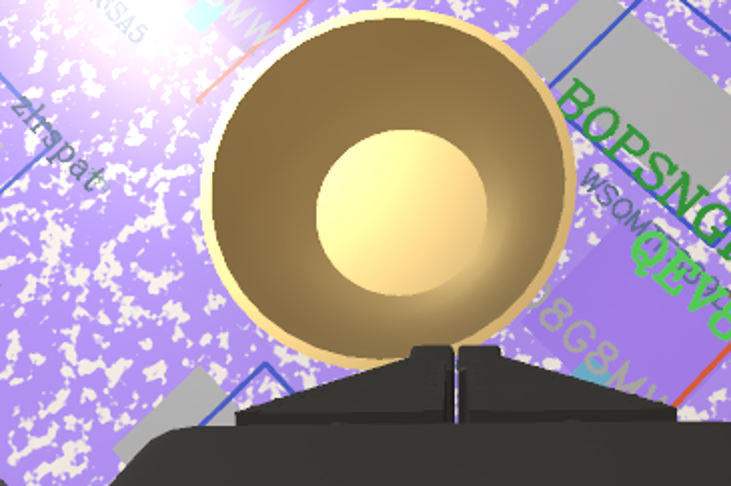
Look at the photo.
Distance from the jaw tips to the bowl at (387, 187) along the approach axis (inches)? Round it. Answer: 3 inches
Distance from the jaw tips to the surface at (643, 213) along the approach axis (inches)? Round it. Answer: 3 inches
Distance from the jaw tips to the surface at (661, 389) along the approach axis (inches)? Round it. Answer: 2 inches
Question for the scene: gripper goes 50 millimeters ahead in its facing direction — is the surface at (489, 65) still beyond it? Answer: yes
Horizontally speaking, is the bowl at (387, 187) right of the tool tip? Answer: no
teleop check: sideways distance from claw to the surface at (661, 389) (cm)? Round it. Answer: right 6 centimeters
